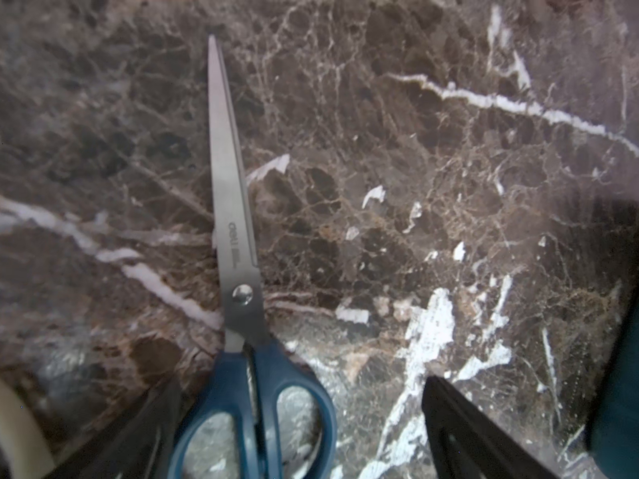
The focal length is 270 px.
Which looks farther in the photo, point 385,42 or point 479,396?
point 479,396

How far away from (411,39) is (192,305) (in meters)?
0.133

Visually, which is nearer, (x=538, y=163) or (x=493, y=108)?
(x=493, y=108)

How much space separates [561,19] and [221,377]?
0.772 ft

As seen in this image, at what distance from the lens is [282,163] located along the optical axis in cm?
9.9

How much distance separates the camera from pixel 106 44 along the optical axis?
2.85 inches

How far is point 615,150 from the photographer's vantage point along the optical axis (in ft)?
0.641

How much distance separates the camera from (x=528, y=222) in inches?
6.55

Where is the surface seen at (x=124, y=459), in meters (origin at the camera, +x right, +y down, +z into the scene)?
(-0.049, 0.051, 0.063)

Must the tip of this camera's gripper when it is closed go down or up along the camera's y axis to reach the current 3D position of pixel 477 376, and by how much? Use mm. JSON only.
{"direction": "down", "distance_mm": 25}

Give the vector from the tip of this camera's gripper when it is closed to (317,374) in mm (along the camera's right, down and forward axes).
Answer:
(6, 5, 23)

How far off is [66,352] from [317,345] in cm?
8.7

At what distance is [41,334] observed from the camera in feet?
0.243

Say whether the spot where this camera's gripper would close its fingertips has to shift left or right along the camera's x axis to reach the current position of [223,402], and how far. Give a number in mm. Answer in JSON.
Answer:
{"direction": "left", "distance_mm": 27}

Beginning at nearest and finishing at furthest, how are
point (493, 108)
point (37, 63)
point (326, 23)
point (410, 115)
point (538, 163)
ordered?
point (37, 63), point (326, 23), point (410, 115), point (493, 108), point (538, 163)

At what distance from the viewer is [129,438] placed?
0.065m

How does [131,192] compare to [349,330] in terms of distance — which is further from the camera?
[349,330]

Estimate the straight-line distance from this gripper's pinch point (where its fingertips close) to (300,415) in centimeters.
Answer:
3.1

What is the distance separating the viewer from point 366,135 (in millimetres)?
113

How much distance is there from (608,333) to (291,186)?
28.1cm

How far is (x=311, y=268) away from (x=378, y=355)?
56mm

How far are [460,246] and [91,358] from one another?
0.533 feet

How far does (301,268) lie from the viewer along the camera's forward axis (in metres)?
0.108

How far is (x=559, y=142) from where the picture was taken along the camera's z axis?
0.553 feet

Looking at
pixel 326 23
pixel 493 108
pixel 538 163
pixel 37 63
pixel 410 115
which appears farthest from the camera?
pixel 538 163

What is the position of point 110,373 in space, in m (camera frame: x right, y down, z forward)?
(-0.069, 0.041, 0.083)

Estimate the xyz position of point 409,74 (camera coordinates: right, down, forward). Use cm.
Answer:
(3.8, -6.6, 11.8)
